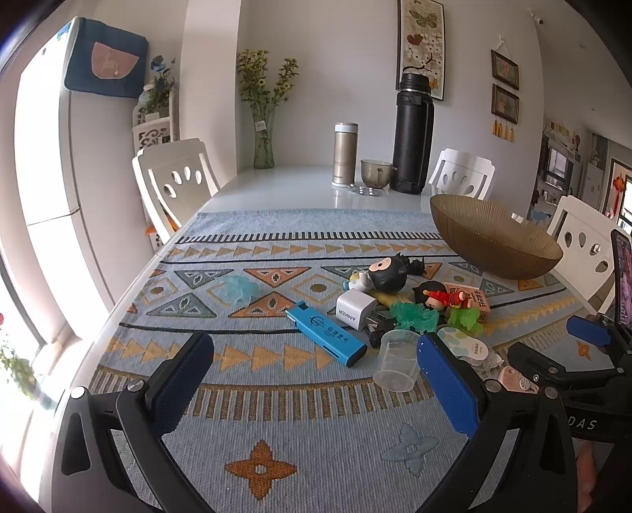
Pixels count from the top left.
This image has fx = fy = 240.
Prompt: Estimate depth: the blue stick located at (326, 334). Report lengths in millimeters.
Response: 199 mm

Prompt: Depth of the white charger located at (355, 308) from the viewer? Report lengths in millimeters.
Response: 209 mm

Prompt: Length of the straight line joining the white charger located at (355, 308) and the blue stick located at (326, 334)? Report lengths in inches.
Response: 1.3 in

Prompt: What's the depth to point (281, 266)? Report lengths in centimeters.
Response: 31.0 cm

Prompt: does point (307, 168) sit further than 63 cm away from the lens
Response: Yep

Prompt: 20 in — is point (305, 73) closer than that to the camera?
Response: Nope

